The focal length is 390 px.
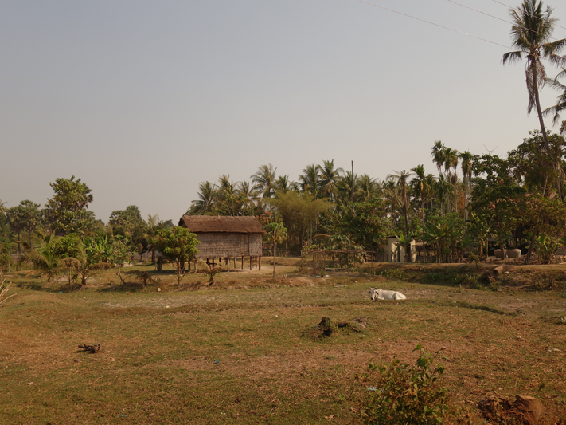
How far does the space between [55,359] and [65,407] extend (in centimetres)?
327

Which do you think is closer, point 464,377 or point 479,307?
point 464,377

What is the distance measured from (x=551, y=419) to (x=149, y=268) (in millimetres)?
33580

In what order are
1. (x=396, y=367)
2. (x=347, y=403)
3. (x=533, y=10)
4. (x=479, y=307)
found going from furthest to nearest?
(x=533, y=10) > (x=479, y=307) > (x=347, y=403) > (x=396, y=367)

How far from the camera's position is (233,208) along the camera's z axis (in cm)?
4840

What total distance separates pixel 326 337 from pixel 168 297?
10.6 m

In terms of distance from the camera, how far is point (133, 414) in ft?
19.2

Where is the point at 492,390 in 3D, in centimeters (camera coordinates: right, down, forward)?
(346, 294, 643)

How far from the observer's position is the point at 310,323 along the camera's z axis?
11735 millimetres

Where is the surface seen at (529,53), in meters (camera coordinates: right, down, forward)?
(15.23, -9.78, 24.00)

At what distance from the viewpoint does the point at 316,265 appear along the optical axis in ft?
86.6

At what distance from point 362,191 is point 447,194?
1028 cm

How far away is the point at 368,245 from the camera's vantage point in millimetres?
33008

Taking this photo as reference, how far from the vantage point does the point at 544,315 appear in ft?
42.5

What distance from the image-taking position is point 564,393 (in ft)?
20.3

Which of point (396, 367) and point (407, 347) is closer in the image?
point (396, 367)

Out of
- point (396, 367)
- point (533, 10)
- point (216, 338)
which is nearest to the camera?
point (396, 367)

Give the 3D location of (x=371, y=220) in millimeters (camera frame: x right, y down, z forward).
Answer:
(7346, 664, 32320)

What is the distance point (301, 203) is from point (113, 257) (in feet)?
76.1

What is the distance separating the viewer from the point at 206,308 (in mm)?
14895

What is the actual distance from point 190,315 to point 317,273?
43.3 ft

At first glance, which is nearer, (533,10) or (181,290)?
(181,290)

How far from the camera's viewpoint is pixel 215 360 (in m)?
8.47
